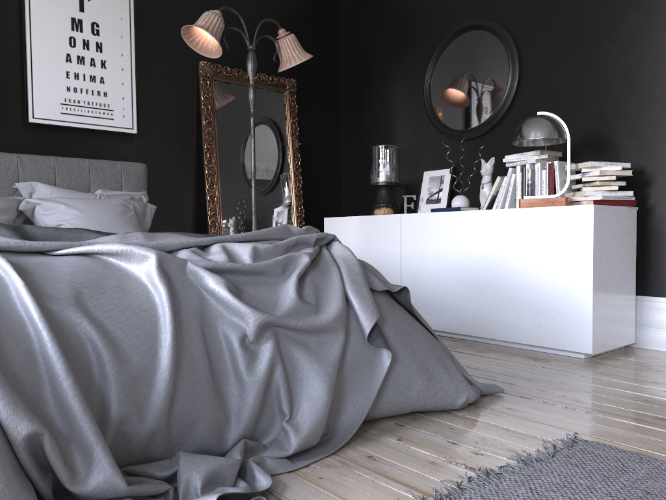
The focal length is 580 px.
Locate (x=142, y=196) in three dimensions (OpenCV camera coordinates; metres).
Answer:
(-1.43, -0.49, 4.35)

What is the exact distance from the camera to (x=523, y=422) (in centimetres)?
222

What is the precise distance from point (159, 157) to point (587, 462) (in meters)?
3.86

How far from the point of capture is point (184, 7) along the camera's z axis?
15.5 ft

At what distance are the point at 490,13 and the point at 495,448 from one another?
3.61 metres

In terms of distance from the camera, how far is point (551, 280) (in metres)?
3.41

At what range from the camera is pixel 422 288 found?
13.8 ft

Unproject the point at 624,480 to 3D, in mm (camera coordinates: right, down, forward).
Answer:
(844, 636, 1673)

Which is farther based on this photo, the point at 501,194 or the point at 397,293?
the point at 501,194

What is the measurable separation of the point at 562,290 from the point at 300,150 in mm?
2990

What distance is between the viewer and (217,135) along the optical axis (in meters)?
4.88

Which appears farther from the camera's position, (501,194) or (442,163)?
(442,163)

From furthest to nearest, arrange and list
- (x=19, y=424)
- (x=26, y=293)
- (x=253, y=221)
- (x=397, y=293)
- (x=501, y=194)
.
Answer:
(x=253, y=221), (x=501, y=194), (x=397, y=293), (x=26, y=293), (x=19, y=424)

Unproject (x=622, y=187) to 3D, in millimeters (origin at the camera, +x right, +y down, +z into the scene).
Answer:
(1865, -475, 3720)

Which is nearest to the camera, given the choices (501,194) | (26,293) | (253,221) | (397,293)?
(26,293)

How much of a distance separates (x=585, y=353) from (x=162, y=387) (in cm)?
257

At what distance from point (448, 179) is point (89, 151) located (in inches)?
110

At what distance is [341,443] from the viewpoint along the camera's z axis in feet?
6.45

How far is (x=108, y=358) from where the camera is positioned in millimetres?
1616

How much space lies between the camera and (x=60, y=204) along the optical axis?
358cm

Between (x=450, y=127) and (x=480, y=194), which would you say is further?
(x=450, y=127)

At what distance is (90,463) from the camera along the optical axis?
142 centimetres

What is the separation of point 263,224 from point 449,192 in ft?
5.37
